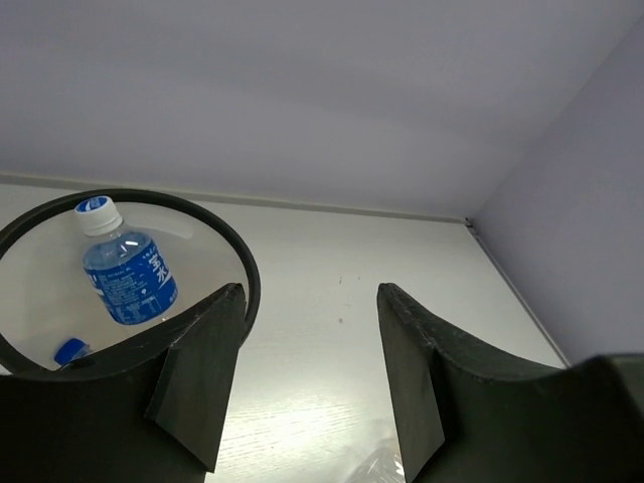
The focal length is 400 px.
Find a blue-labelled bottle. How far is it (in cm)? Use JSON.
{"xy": [128, 272], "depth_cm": 33.7}
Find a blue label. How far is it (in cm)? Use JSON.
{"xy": [137, 291], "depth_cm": 34.6}
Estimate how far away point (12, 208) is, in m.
0.578
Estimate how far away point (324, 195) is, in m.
0.887
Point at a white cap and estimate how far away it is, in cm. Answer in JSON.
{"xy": [97, 213], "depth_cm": 34.3}
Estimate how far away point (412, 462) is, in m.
0.095
